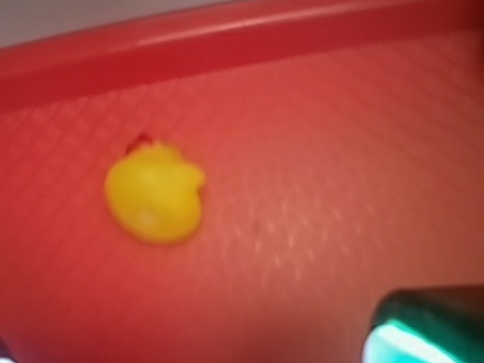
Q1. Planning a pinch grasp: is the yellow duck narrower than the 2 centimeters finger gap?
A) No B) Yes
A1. A

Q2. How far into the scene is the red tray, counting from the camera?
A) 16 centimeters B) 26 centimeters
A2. A

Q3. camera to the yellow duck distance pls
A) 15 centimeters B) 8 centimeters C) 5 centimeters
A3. A

